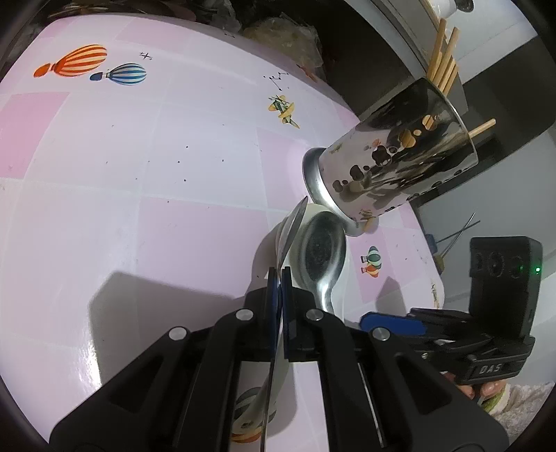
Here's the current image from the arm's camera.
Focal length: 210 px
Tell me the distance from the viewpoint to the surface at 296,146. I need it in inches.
9.4 inches
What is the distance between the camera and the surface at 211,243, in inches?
5.4 inches
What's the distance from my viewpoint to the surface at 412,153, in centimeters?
14.7 centimeters
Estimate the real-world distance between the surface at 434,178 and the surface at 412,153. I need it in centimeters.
3.4 centimeters
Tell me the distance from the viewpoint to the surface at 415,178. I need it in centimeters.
15.9 centimeters
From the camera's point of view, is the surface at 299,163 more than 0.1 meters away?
yep
